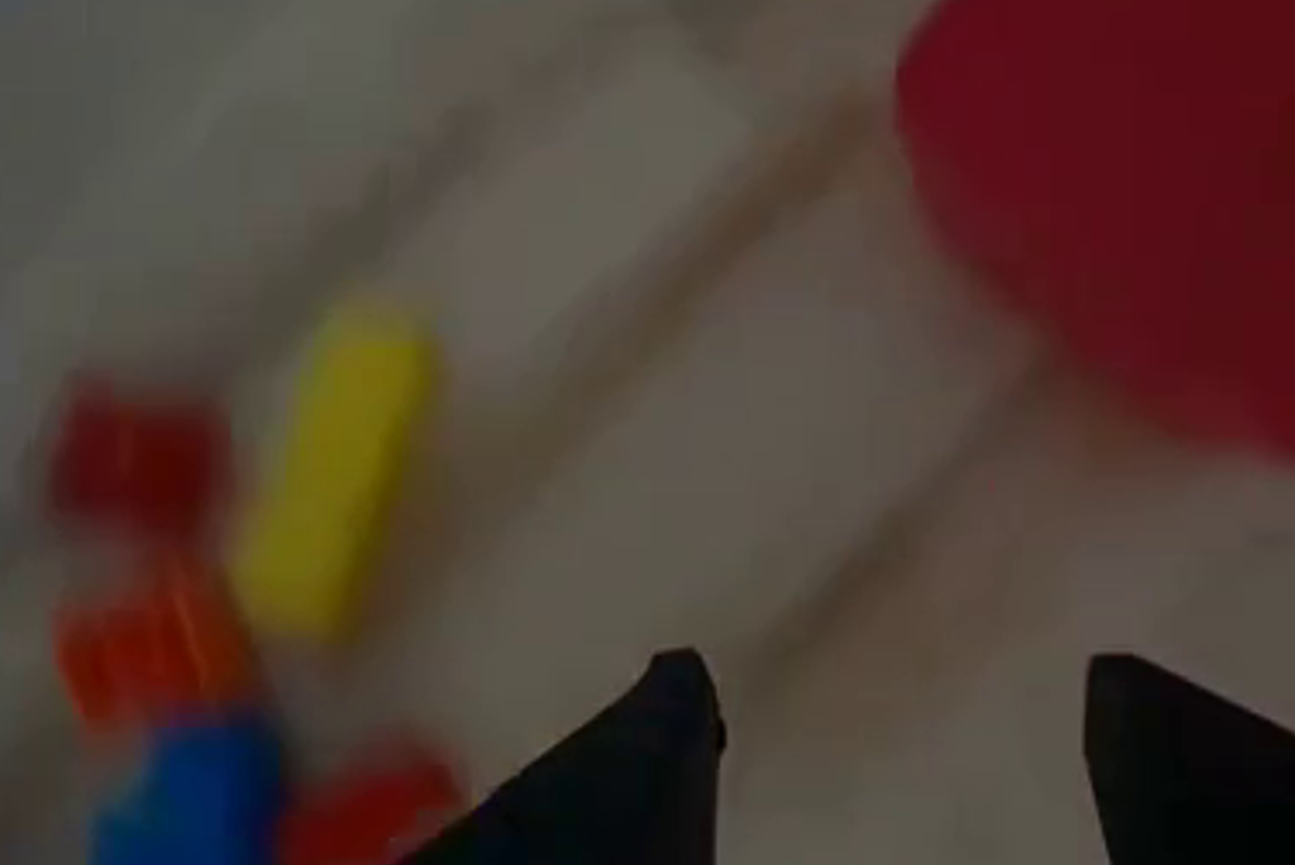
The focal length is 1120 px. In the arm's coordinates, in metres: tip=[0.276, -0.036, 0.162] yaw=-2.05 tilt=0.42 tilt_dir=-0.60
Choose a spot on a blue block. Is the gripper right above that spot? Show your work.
Blue block: pixel (187, 821)
Where the gripper would land: (819, 627)
Error right in the image ≈ -0.142 m
Error up in the image ≈ -0.041 m
Image right, in the arm's axes = (cos(yaw), sin(yaw)) = (cos(-2.05), sin(-2.05)) = (-0.461, -0.887)
Image up, in the arm's axes = (-sin(yaw), cos(yaw)) = (0.887, -0.461)
Move = error right × image right + error up × image up = -0.142 × (-0.461, -0.887) + (-0.041) × (0.887, -0.461) = (0.029, 0.145) m
Target = tip + move = (0.276, -0.036) + (0.029, 0.145) = (0.305, 0.109) m
Length of the move = √(0.029² + 0.145²) = 0.148 m
Lined up (within 0.02 m)? 0.148 ≥ 0.02, so no
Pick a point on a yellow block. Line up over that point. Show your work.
Yellow block: pixel (328, 470)
Where the gripper would land: (819, 627)
Error right in the image ≈ -0.116 m
Error up in the image ≈ 0.038 m
Image right, in the arm's axes = (cos(yaw), sin(yaw)) = (cos(-2.05), sin(-2.05)) = (-0.461, -0.887)
Image up, in the arm's axes = (-sin(yaw), cos(yaw)) = (0.887, -0.461)
Move = error right × image right + error up × image up = -0.116 × (-0.461, -0.887) + 0.038 × (0.887, -0.461) = (0.087, 0.085) m
Target = tip + move = (0.276, -0.036) + (0.087, 0.085) = (0.363, 0.049) m
Length of the move = √(0.087² + 0.085²) = 0.122 m
Already lined up (within 0.02 m)? 0.122 ≥ 0.02, so no
